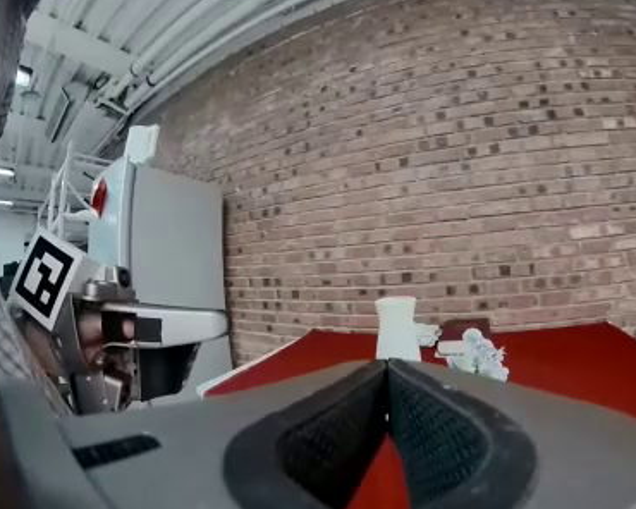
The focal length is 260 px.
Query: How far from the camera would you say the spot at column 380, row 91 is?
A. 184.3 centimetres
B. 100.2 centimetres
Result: B.
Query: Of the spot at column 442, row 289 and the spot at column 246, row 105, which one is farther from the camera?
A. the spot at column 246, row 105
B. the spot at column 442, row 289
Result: A.
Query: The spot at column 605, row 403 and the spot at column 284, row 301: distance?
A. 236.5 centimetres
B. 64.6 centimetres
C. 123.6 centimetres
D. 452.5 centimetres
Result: C.
